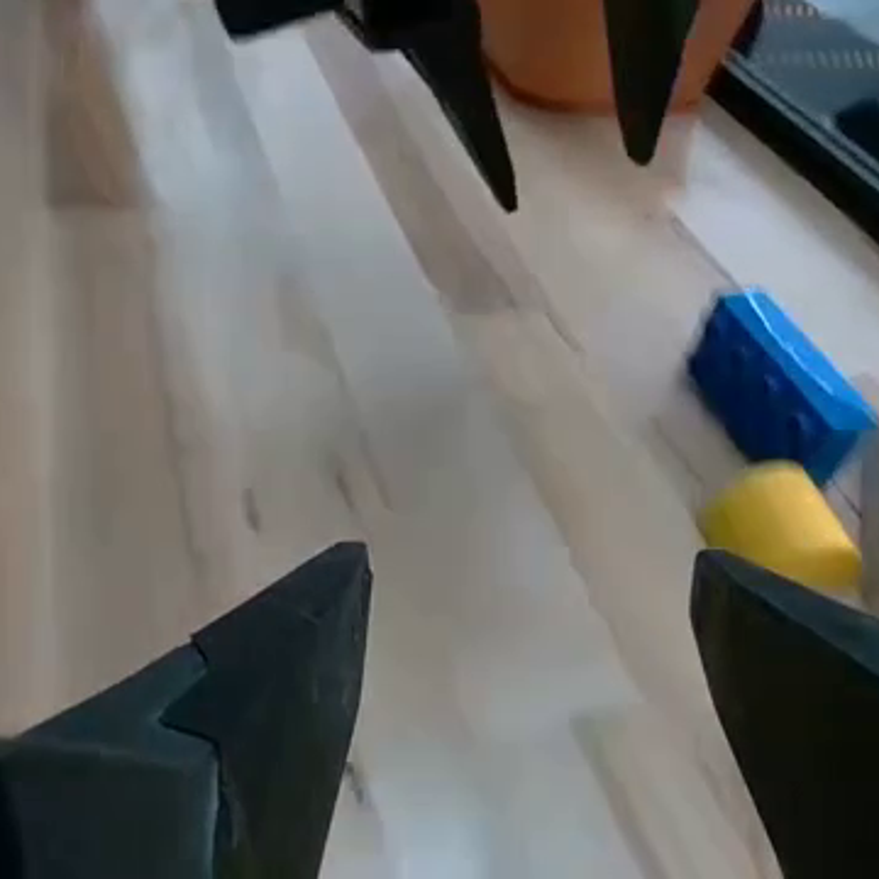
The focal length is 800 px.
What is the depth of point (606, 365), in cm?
28.2
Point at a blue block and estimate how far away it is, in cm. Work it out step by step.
Location: (797, 416)
Endpoints: (706, 322), (839, 463)
Span in the image = √((839 - 706)² + (463 - 322)²) = 194 px
Actual span ≈ 6.2 cm
Depth = focal length · actual span / span in the image = 800 · 6.2 / 194 = 25.6 cm
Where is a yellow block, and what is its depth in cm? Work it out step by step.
Location: (770, 521)
Endpoints: (724, 493), (855, 546)
Span in the image = √((855 - 724)² + (546 - 493)²) = 141 px
Actual span ≈ 3.7 cm
Depth = focal length · actual span / span in the image = 800 · 3.7 / 141 = 21.0 cm
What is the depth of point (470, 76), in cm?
21.6
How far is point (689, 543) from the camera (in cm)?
23.2
